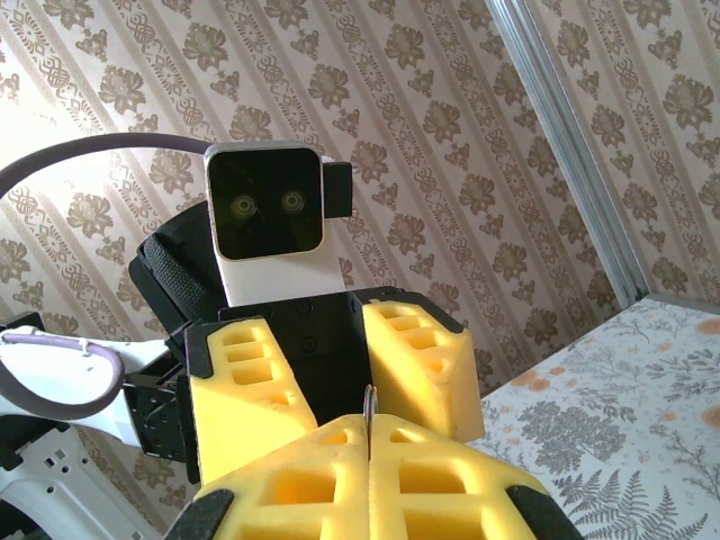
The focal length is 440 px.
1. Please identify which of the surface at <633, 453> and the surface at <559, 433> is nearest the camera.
the surface at <633, 453>
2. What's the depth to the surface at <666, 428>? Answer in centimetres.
48.7 cm
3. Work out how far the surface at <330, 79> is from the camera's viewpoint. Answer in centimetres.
70.6 cm
